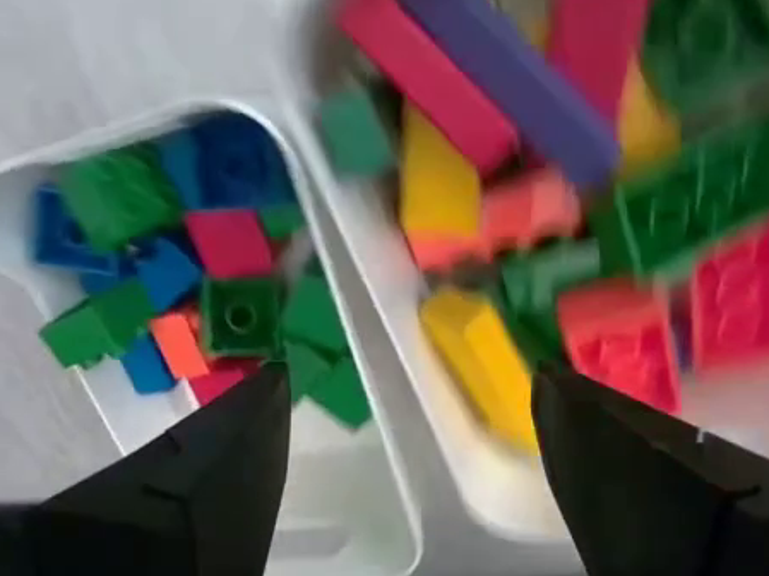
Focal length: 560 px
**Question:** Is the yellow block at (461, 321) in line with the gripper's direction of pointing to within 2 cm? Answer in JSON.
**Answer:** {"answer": false}

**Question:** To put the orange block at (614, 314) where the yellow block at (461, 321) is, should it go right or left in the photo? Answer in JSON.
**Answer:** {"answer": "left"}

